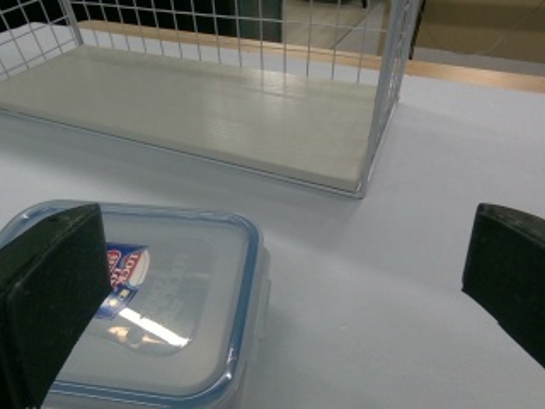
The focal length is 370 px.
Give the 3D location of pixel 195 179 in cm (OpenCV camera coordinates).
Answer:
(-5.8, -1.8, 27.5)

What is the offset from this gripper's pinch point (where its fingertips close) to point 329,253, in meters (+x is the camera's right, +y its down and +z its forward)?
(0.027, 0.022, 0.104)

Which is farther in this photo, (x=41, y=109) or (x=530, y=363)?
(x=41, y=109)

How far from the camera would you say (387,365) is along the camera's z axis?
6.57 inches

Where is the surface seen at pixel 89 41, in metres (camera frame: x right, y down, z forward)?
(-0.275, -0.245, 0.548)

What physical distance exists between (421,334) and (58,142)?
12.80 inches

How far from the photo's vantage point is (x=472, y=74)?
1.541 feet

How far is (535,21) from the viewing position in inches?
49.78

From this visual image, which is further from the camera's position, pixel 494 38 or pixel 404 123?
pixel 494 38

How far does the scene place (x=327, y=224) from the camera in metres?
0.234

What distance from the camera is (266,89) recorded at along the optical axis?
35.9cm

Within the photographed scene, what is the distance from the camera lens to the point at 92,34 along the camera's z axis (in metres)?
0.570

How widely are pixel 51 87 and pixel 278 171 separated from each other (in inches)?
11.31

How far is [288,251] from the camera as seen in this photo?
8.63 inches

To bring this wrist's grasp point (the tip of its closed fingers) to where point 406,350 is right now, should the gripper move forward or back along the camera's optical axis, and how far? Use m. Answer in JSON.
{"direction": "forward", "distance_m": 0.059}

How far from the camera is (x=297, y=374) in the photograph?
0.166 m

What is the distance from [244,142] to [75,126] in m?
0.171

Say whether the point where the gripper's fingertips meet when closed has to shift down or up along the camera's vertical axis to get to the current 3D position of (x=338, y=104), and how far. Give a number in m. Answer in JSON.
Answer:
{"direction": "up", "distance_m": 0.095}

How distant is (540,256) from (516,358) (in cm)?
12.7

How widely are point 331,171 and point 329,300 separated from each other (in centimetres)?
9.7

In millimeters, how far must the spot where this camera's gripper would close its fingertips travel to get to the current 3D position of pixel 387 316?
101

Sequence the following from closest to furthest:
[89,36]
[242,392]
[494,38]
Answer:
[242,392] → [89,36] → [494,38]

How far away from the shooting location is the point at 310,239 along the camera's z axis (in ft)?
0.739

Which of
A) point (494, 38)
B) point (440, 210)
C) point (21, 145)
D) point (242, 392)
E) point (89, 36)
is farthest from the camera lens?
point (494, 38)

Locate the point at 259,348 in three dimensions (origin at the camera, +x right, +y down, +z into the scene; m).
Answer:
(-0.006, 0.068, 0.175)

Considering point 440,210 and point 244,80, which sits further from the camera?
point 244,80

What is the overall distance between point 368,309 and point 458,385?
49 millimetres
